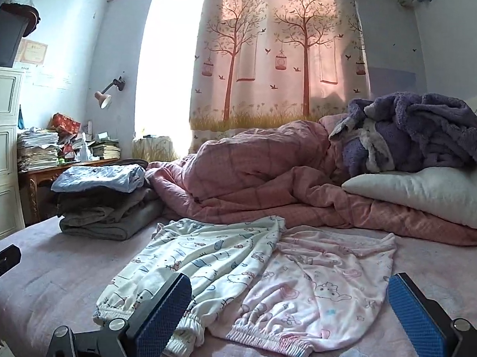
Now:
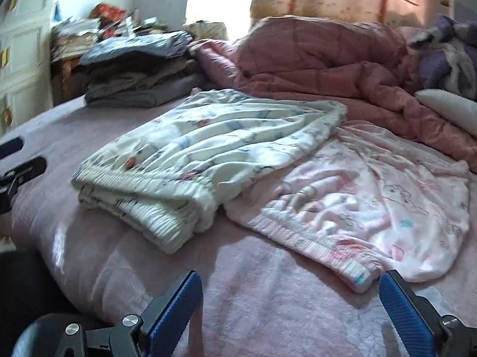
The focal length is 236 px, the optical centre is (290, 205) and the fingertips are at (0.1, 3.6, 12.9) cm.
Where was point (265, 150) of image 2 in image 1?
[226, 284]
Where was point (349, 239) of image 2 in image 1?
[289, 333]
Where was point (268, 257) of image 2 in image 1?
[242, 354]
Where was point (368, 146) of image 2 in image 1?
[304, 253]
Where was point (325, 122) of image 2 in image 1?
[267, 241]
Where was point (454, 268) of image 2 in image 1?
[369, 331]
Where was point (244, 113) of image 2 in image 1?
[204, 249]
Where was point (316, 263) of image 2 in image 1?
[271, 352]
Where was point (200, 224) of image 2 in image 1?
[197, 342]
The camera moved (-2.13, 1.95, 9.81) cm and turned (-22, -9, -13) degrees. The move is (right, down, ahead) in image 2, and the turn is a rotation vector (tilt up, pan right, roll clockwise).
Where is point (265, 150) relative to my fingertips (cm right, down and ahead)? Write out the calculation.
In image 1: (226, 284)
Lens distortion: too large to triangulate
Depth by eye ≈ 20.4 cm
Right of the camera ≈ -2.2 cm
Down from the camera ≈ -4.9 cm
Offset = (right, down, depth) - fingertips = (-2.2, -4.9, 20.4) - (0.1, 3.6, 12.9) = (-2.3, -8.5, 7.5) cm
Between the fingers? no
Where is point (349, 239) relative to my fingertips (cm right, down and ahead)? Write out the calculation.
In image 1: (289, 333)
Lens distortion: too large to triangulate
Depth by eye ≈ 14.2 cm
Right of the camera ≈ 3.7 cm
Down from the camera ≈ 2.1 cm
Offset = (right, down, depth) - fingertips = (3.7, 2.1, 14.2) - (0.1, 3.6, 12.9) = (3.6, -1.5, 1.3) cm
Between the fingers? no
